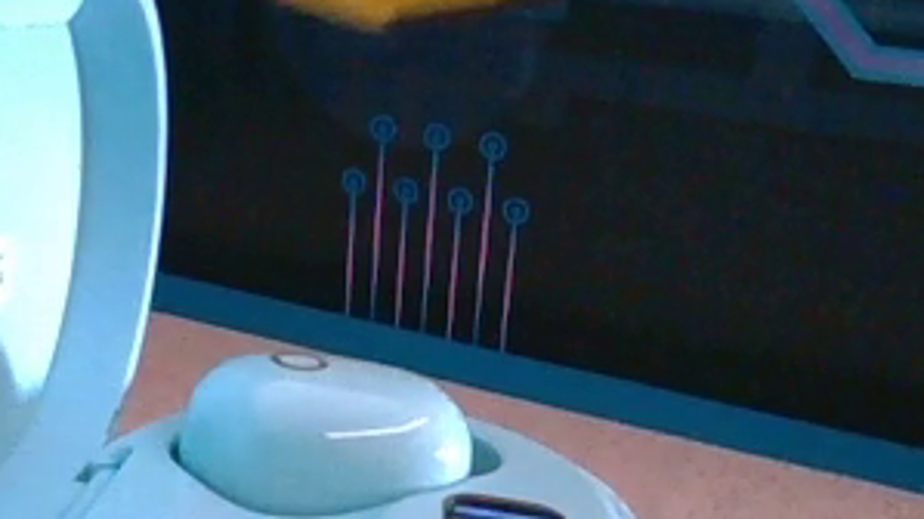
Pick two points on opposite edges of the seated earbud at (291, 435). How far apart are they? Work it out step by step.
Physical size: about 2.1 cm
Edge pixels: (180, 435), (471, 435)
Size in the image = 471 - 180 = 291 px
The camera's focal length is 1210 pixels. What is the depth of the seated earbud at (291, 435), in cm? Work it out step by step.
Depth = focal length * physical size / size in the image = 1210 * 2.1 / 291 = 8.7 cm
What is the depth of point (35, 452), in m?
0.092
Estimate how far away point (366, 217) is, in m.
0.791
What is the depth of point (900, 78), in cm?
62.2
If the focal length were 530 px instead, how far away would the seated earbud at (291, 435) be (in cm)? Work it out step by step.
Depth = focal length * physical size / size in the image = 530 * 2.1 / 291 = 3.8 cm
